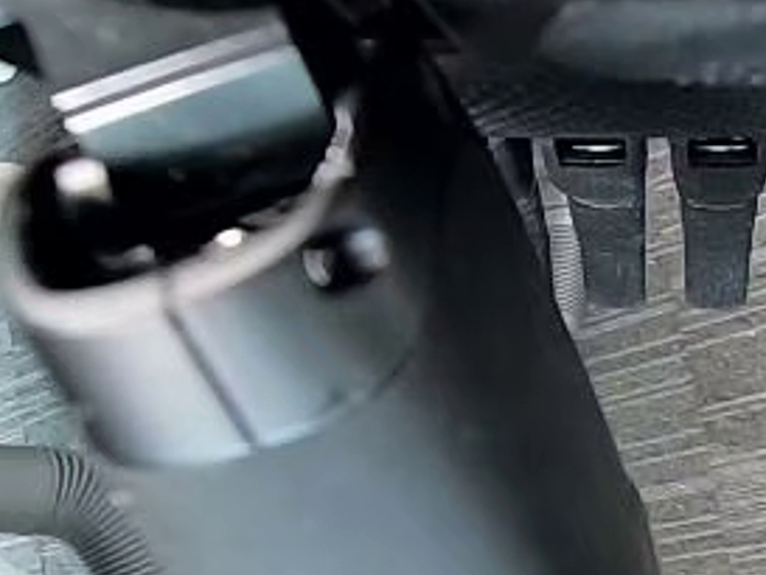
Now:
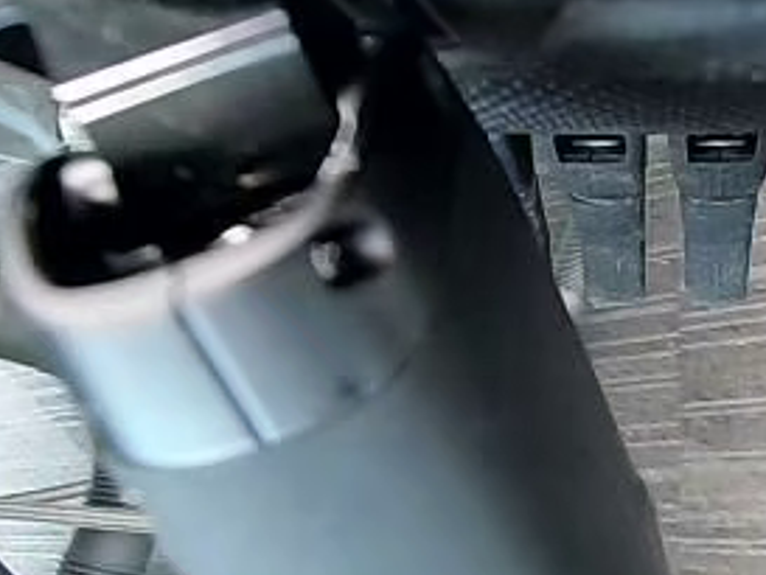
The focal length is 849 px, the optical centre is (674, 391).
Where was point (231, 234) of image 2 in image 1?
on the gripper
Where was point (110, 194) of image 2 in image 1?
on the gripper
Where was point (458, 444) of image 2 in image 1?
on the gripper
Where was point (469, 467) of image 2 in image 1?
on the gripper
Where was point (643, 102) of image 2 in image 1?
on the gripper
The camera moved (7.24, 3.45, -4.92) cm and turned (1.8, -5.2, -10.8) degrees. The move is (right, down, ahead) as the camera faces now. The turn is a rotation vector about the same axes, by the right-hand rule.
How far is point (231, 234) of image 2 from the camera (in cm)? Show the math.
Match in image 1: it moves with the camera, so can't triangulate
Estimated depth ≈ 5.1 cm
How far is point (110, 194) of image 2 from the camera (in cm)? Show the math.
Match in image 1: it moves with the camera, so can't triangulate
Estimated depth ≈ 5.7 cm
